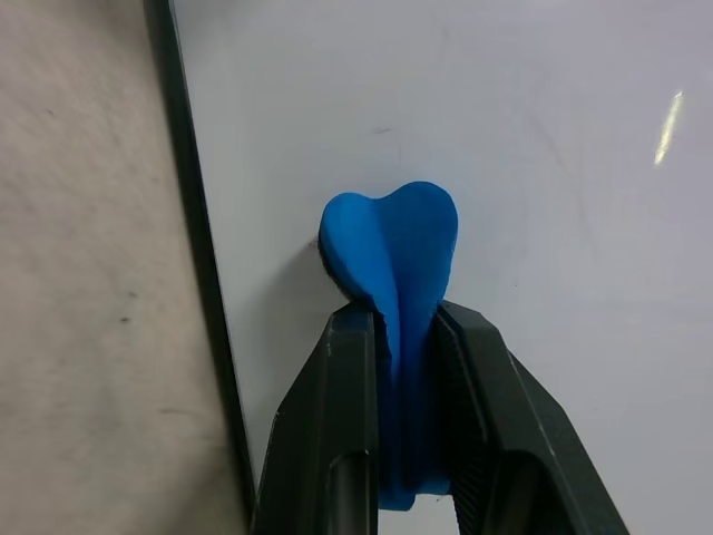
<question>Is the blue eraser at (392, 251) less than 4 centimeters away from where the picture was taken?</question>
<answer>No</answer>
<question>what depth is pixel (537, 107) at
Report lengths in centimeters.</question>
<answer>The camera is 11 centimeters from pixel (537, 107).</answer>
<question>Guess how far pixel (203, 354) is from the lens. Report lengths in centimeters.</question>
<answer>Roughly 11 centimeters.</answer>
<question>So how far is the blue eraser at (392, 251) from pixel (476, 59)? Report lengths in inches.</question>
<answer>roughly 2 inches</answer>
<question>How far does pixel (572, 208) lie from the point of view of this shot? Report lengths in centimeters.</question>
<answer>Looks like 11 centimeters.</answer>
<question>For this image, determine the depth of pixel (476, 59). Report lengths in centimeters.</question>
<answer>11 centimeters, roughly.</answer>
